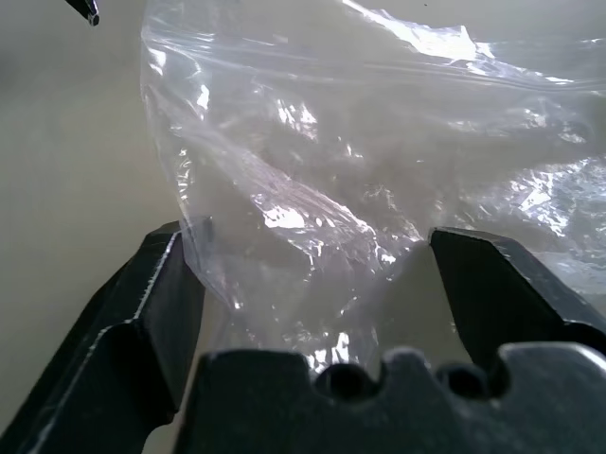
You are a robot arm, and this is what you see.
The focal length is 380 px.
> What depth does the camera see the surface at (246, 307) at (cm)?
8.6
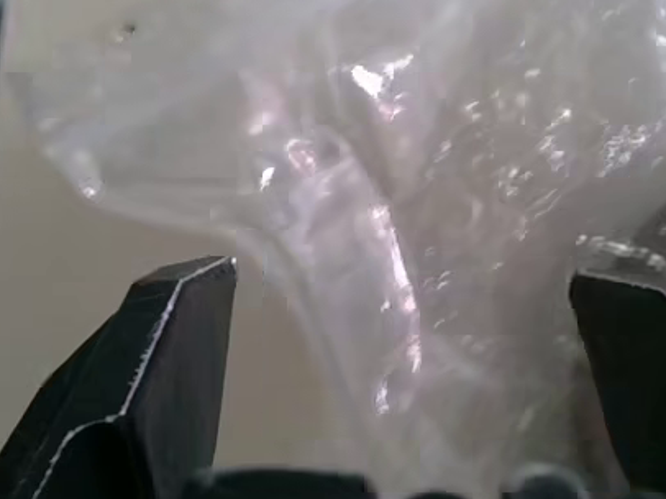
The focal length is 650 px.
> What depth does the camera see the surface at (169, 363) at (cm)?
7.1
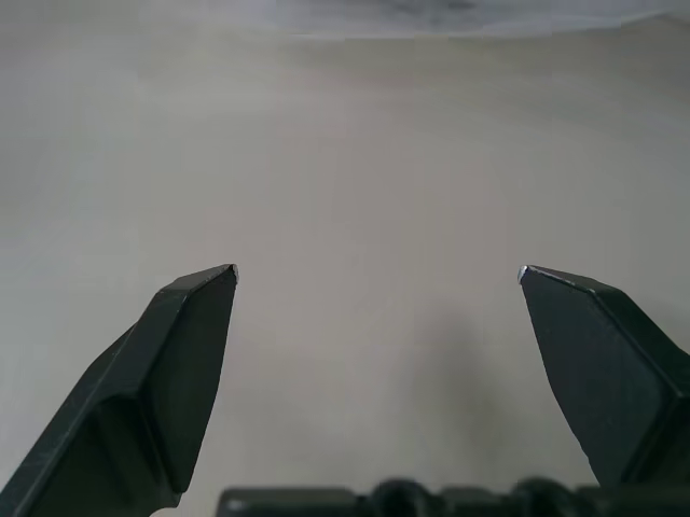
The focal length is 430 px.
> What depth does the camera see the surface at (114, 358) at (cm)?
6.3
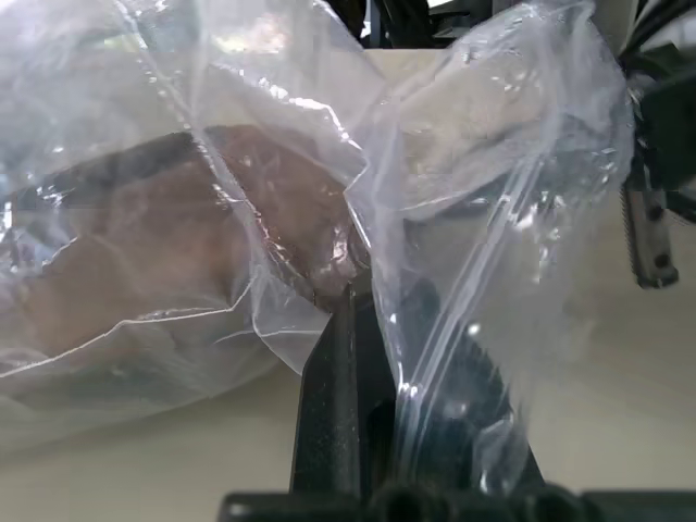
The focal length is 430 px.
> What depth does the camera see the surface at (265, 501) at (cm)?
4.7
